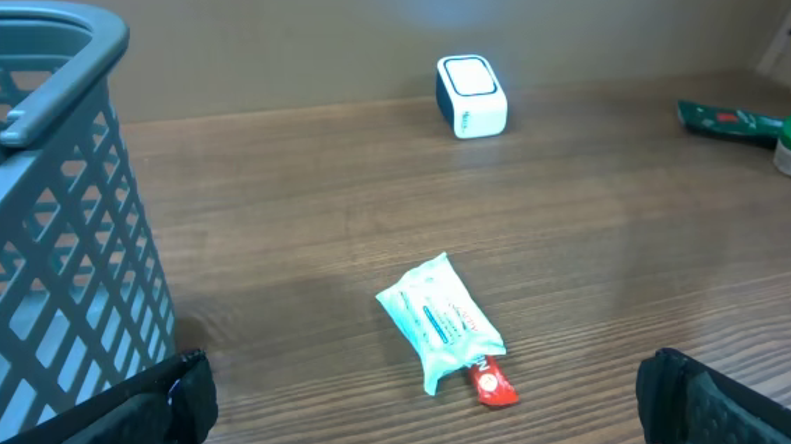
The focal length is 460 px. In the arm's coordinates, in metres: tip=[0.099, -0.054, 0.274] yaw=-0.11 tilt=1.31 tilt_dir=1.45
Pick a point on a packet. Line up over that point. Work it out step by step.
Packet: pixel (442, 323)
Going straight down, the gripper lands: below the picture
Offset right in the picture ~ 0.022 m
Offset up in the picture ~ 0.191 m
Picture right, in the arm's axes = (cos(yaw), sin(yaw)) = (cos(-0.11), sin(-0.11)) = (0.994, -0.110)
Picture up, in the arm's axes = (-sin(yaw), cos(yaw)) = (0.110, 0.994)
Move = offset right * picture right + offset up * picture up = 0.022 * (0.994, -0.110) + 0.191 * (0.110, 0.994) = (0.043, 0.187) m
Goal = tip + move = (0.099, -0.054) + (0.043, 0.187) = (0.142, 0.133) m
Distance to move = sqrt(0.043**2 + 0.187**2) = 0.192 m
Lined up before the move (within 0.02 m)? 0.192 >= 0.02, so no
